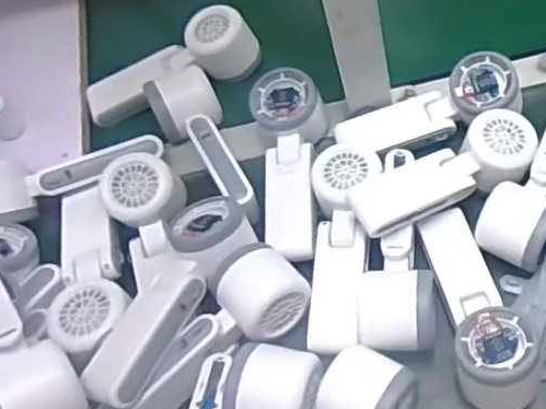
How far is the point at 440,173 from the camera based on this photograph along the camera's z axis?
53.1cm

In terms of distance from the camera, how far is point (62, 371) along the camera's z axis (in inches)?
18.90

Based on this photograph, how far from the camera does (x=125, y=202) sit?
1.888ft

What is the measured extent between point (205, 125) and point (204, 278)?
14.7cm

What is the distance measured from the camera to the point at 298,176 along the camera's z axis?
58.8 centimetres

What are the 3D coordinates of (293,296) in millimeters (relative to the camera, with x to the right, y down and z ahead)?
(17, 68, 516)

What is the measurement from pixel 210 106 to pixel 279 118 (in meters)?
0.079

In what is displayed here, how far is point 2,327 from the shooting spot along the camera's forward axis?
47.5cm

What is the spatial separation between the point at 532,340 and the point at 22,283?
14.79 inches

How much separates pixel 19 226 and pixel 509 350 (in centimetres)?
39.3

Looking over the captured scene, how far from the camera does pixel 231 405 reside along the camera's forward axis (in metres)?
0.486

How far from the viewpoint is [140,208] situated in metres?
0.571

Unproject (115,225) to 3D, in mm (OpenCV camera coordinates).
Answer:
(-121, 17, 597)

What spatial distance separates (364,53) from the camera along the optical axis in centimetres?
55.2

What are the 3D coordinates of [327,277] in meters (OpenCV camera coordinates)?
(0.044, 0.056, 0.538)

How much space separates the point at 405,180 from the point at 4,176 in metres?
0.330

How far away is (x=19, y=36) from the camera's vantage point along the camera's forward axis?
2.384ft
